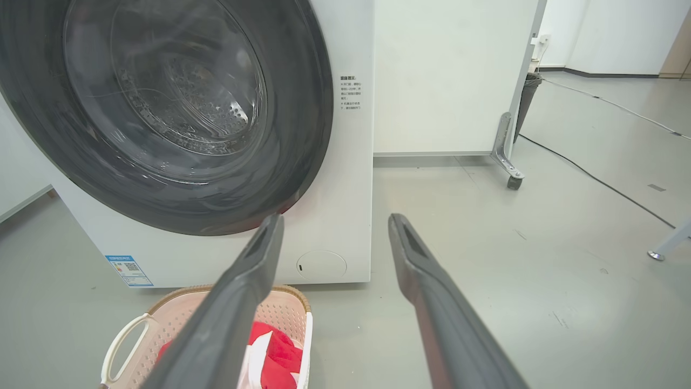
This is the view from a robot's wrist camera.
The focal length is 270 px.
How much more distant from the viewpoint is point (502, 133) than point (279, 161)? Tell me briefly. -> by 25.2 in
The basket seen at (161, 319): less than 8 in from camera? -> No
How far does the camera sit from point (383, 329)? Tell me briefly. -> 22.7 in or so.
